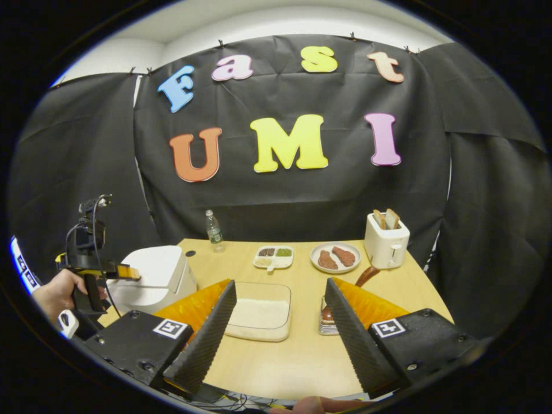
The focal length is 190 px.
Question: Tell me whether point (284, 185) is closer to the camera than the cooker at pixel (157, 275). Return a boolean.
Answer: false

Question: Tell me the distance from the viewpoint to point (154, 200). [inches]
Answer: 39.6 inches

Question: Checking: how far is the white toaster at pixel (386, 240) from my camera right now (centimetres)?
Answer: 51.8 centimetres

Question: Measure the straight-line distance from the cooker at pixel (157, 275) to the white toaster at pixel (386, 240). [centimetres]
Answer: 69.9 centimetres

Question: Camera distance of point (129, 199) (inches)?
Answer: 29.4 inches

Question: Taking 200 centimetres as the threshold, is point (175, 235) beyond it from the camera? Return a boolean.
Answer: false

